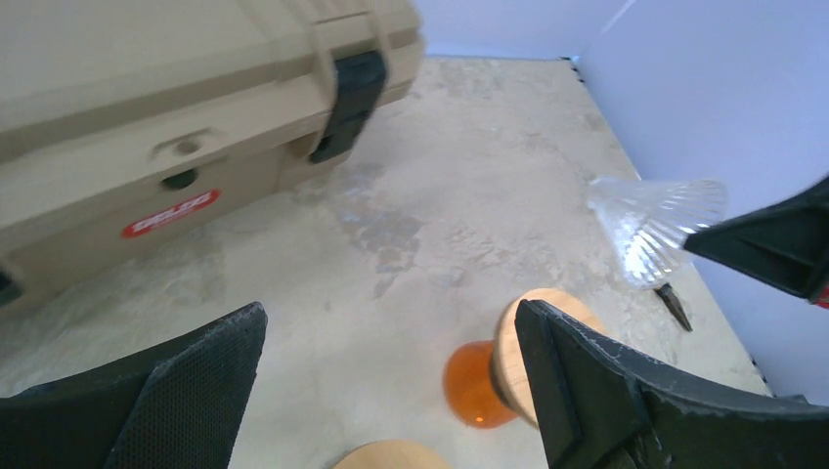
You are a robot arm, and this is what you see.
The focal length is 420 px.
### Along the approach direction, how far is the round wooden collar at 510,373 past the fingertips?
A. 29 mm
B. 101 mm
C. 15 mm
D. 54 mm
D

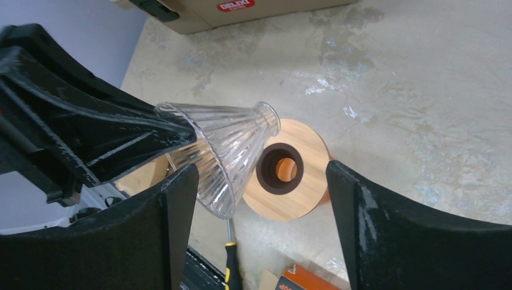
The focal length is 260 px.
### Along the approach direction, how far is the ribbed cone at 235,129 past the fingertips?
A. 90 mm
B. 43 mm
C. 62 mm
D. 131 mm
C

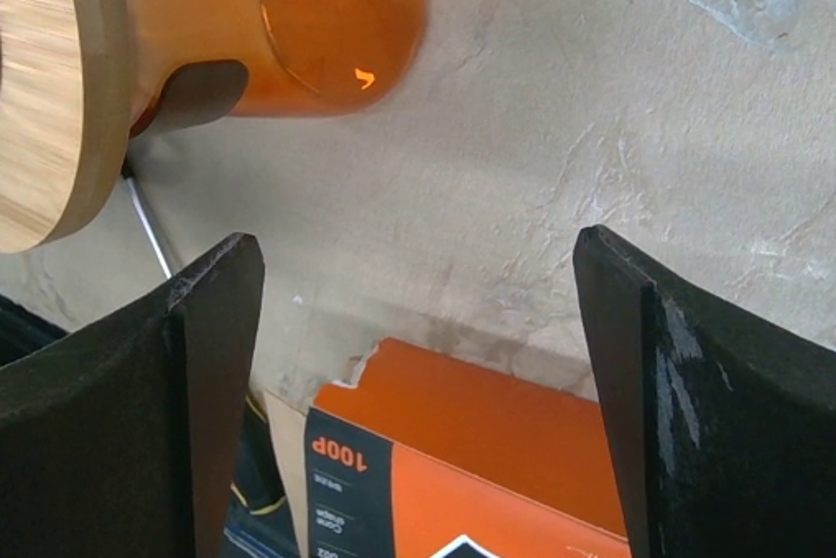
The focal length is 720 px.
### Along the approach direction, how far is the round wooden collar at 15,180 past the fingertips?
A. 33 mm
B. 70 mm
A

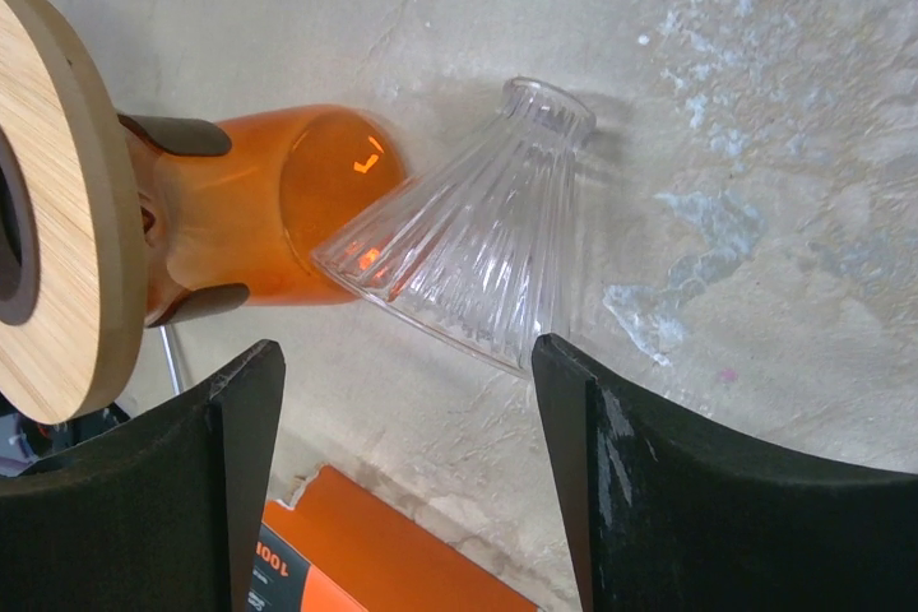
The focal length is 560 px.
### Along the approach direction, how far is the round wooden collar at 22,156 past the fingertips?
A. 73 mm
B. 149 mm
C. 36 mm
C

